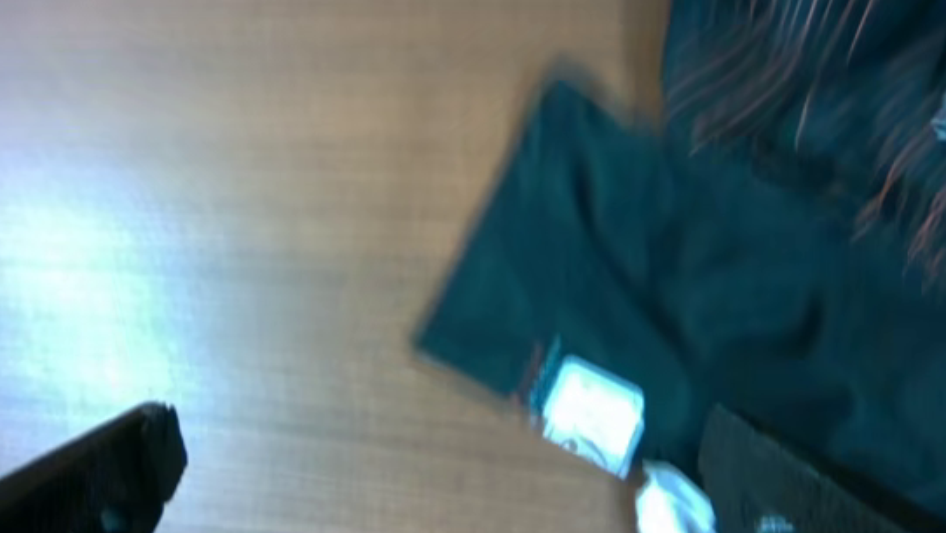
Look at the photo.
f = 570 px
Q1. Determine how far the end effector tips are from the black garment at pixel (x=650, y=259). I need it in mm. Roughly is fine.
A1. 188

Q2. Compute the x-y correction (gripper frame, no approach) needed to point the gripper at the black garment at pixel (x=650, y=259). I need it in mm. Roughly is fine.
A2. right by 93, then down by 49

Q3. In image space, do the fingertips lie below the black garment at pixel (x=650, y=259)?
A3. yes

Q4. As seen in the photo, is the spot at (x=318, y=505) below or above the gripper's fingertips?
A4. below

